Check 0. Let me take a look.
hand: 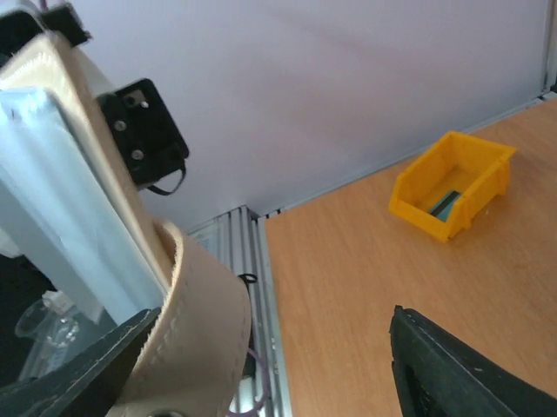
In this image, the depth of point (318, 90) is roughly 68 centimeters.
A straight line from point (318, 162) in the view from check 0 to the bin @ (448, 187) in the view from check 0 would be 28 centimeters long.
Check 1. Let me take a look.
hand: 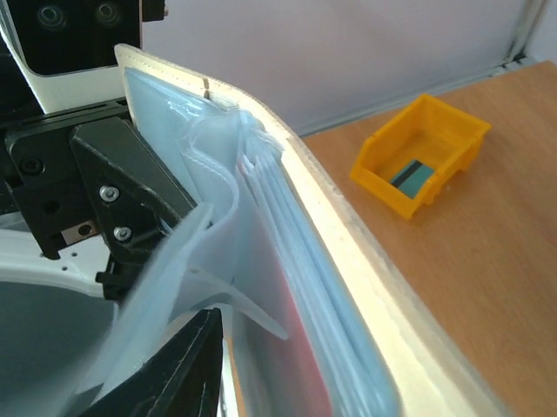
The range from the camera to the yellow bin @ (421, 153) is 58 centimeters.
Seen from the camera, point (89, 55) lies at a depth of 12 centimeters.
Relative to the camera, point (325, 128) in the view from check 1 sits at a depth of 69 centimeters.
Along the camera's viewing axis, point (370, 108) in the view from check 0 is 71 centimeters out.
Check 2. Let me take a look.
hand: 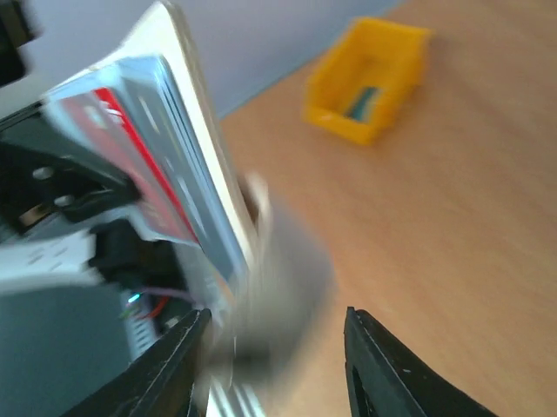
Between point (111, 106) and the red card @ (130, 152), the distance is 2 centimeters.
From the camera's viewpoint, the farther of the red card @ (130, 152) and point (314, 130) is point (314, 130).
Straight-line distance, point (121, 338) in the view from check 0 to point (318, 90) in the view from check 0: 66 centimeters.
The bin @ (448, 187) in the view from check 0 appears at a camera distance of 63 centimeters.
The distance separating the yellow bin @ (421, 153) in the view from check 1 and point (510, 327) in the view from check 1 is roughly 29 centimeters.
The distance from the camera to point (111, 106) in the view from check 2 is 14 centimeters.
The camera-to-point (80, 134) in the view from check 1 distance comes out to 12 centimeters.
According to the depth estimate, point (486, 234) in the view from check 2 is 42 centimeters from the camera.
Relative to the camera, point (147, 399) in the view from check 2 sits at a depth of 6 centimeters.
